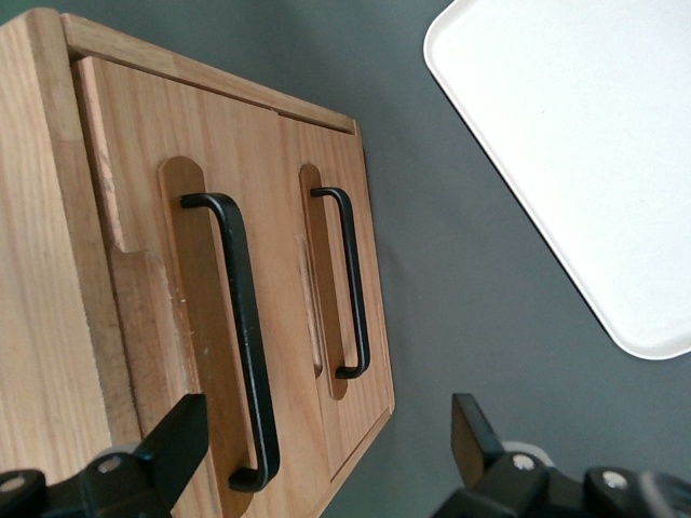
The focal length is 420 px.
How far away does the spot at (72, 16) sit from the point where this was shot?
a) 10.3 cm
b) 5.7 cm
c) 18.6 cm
c)
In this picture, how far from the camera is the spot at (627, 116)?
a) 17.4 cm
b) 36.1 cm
b)
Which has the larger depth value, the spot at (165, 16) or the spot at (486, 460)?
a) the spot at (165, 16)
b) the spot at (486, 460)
a)
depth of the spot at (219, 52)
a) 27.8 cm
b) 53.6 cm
b)
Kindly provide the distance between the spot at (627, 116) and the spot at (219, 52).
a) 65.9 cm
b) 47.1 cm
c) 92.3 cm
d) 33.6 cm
b)
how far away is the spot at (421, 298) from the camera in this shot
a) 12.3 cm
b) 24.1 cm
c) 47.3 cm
c)
